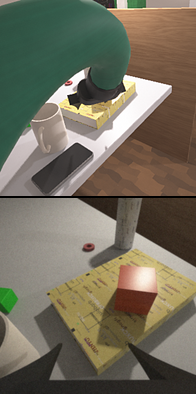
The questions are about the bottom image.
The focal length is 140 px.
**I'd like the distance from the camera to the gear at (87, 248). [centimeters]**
40.9cm.

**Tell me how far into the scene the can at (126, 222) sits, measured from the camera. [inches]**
14.0in.

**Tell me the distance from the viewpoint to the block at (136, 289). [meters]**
0.198m.

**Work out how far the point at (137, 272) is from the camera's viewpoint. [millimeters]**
221mm.

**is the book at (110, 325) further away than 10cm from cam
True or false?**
True.

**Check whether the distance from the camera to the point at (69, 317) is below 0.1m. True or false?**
False.

